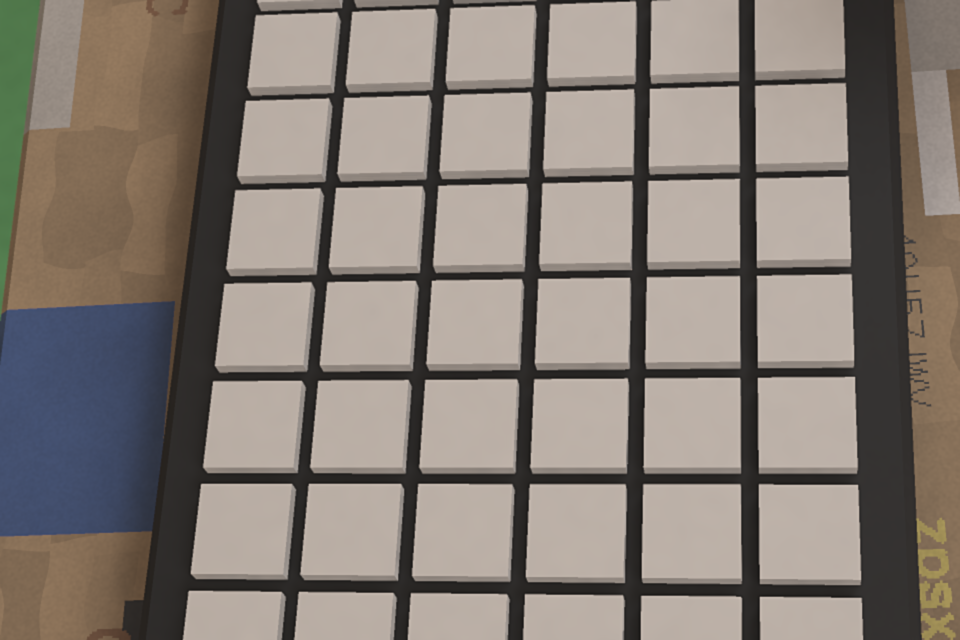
<question>Find the distance between the spot at pixel 375,476 and the camera. Use a full sentence.</question>
<answer>The image puts the spot at pixel 375,476 at a depth of 32.5 cm.</answer>
<question>How far off is the spot at pixel 821,569 from whoever took this picture? Use a full sentence.</question>
<answer>From the viewpoint of this photo, the spot at pixel 821,569 is 30.4 cm away.</answer>
<question>Find the depth of the spot at pixel 701,119. Use a full sentence.</question>
<answer>The distance from the camera to the spot at pixel 701,119 is 34.1 cm.</answer>
<question>Guess how far the spot at pixel 811,368 is from the lens. Use a full sentence.</question>
<answer>Along the camera's viewing axis, the spot at pixel 811,368 is 32.2 cm out.</answer>
<question>Estimate the distance from the camera to the spot at pixel 683,406. Use a full sentence.</question>
<answer>From the viewpoint of this photo, the spot at pixel 683,406 is 31.9 cm away.</answer>
<question>Guess how far the spot at pixel 541,453 is from the lens. Use a full sentence.</question>
<answer>The spot at pixel 541,453 has a depth from the camera of 31.9 cm.</answer>
<question>How far back from the lens is the spot at pixel 241,476? Use a full sentence.</question>
<answer>From the viewpoint of this photo, the spot at pixel 241,476 is 32.9 cm away.</answer>
